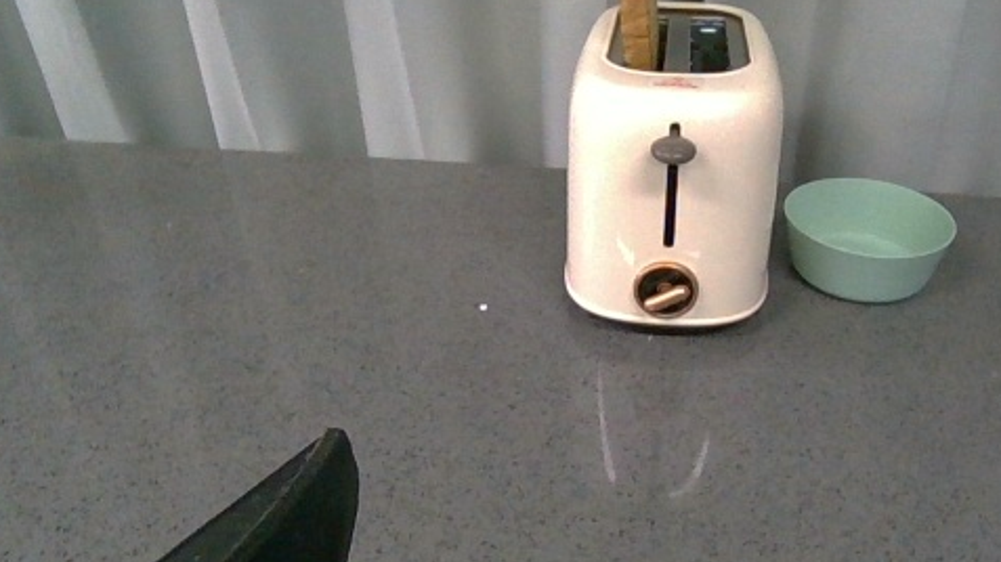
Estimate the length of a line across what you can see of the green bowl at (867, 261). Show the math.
True size ~ 11.4 cm
Opposite edges: (790, 240), (951, 240)
Size in the image = 951 - 790 = 161 px
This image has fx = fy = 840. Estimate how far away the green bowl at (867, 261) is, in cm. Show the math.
Depth = focal length * true size / size in the image = 840 * 11.4 / 161 = 59.5 cm
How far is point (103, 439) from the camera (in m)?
0.458
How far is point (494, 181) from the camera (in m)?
0.763
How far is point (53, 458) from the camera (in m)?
0.445
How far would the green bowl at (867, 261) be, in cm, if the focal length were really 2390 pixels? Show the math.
Depth = focal length * true size / size in the image = 2390 * 11.4 / 161 = 169.2 cm
